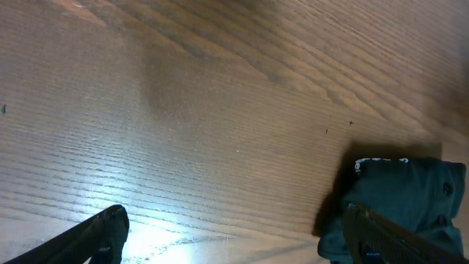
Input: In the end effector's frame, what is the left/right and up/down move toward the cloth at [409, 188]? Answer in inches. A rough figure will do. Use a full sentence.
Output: The sideways and vertical offset from the gripper's axis to the cloth at [409, 188] is 9 inches to the right and 5 inches down.
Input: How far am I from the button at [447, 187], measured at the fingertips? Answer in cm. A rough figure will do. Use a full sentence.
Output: The separation between the fingertips and the button at [447, 187] measures 34 centimetres.
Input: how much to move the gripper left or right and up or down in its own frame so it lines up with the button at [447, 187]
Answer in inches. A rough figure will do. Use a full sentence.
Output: The in-plane displacement from the gripper axis to the button at [447, 187] amounts to 11 inches to the right and 5 inches down.
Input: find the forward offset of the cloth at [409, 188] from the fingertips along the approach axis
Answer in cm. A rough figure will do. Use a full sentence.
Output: Along the gripper's pointing direction, the cloth at [409, 188] lies ahead of the fingertips by 17 centimetres.
